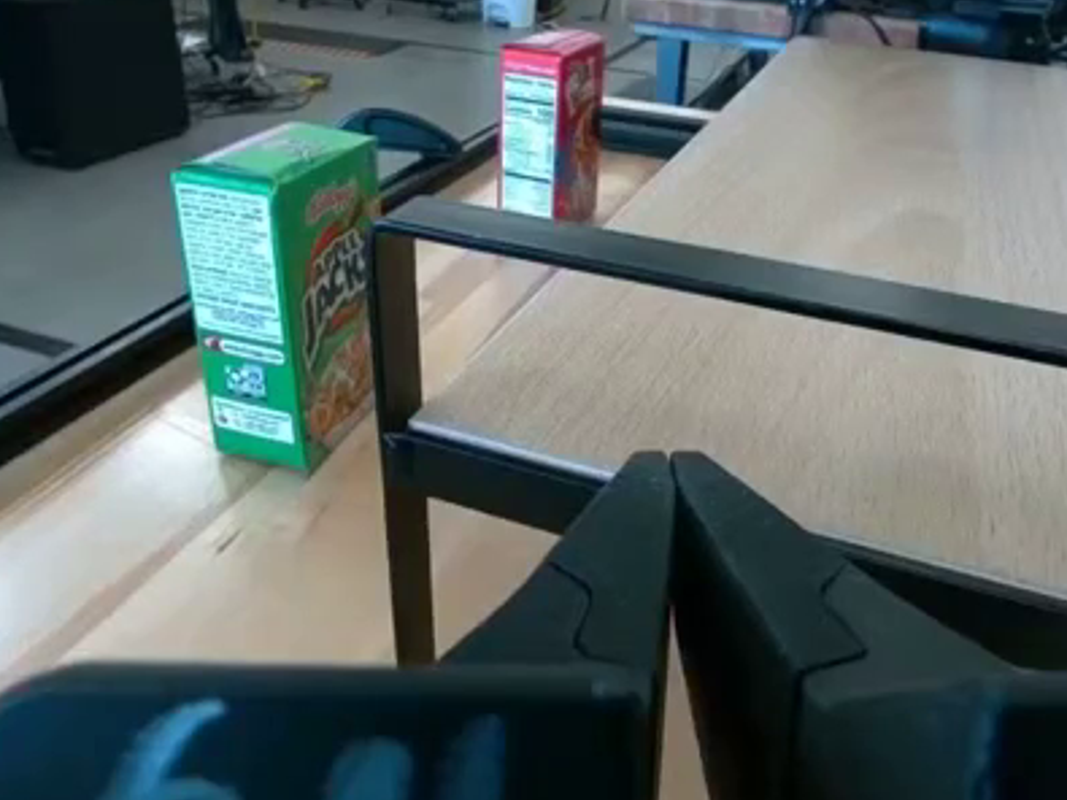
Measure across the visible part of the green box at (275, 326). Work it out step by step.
Actual size: about 12.9 cm
Edge pixels: (275, 128), (275, 460)
Apparent size = 460 - 128 = 332 px
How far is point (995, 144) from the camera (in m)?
0.302
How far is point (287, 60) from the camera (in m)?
4.491
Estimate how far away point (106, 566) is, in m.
0.302
